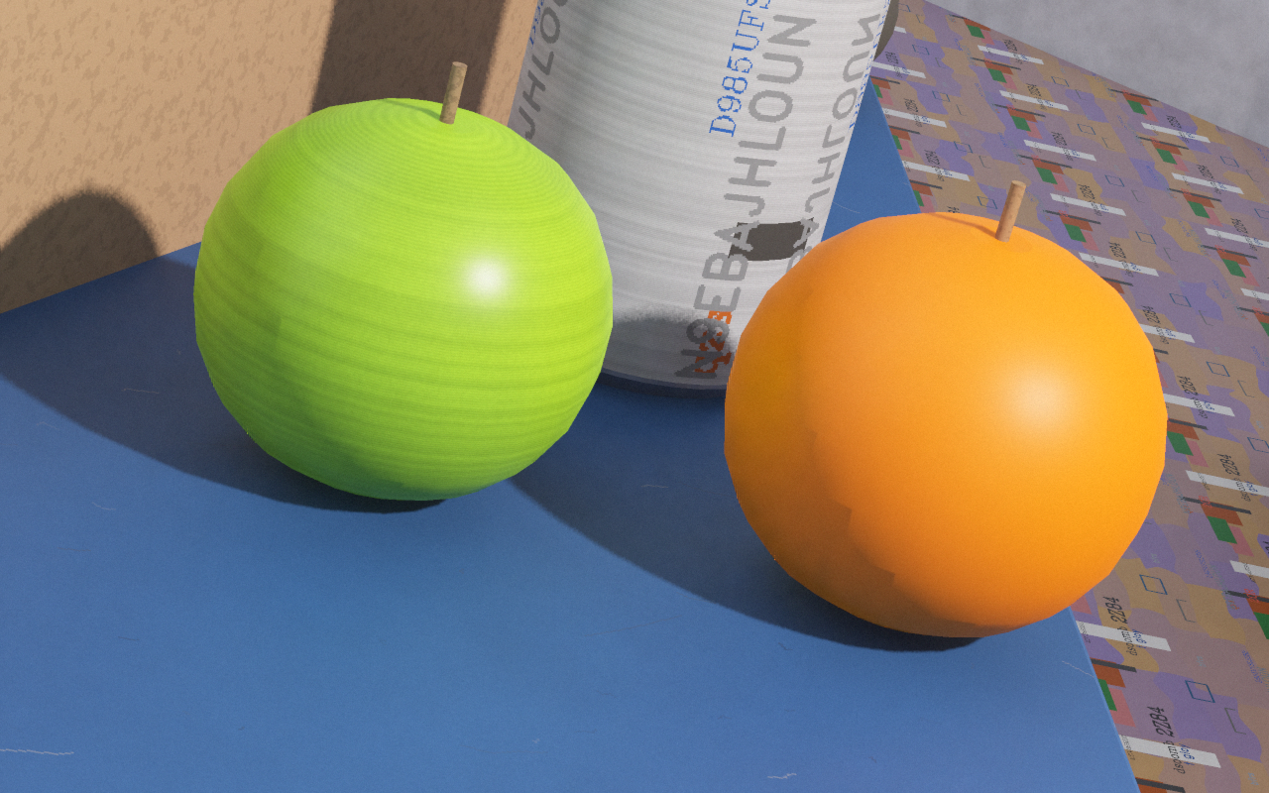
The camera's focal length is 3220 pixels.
Question: I want to know how far point column 164, row 553 is from the camera.
[A] 20.3 inches [B] 10.2 inches
Answer: A

Question: Find the distance between point column 439, row 207 and the camera.
[A] 109.9 inches [B] 35.8 inches [C] 20.5 inches [D] 62.8 inches
Answer: C

Question: Tell me the distance between the camera and point column 256, row 259.
[A] 9.4 inches [B] 20.6 inches
Answer: B

Question: How far is point column 853, row 521 from where the picture was taken?
[A] 32.5 inches [B] 13.2 inches [C] 20.7 inches
Answer: C

Question: From this vantage point, how far off is point column 367, row 303?
[A] 20.3 inches [B] 5.3 inches [C] 2.7 inches [D] 10.4 inches
Answer: A

Question: Can you measure point column 853, row 521 to point column 164, row 553?
[A] 2.8 inches [B] 10.5 inches [C] 6.8 inches [D] 4.4 inches
Answer: D

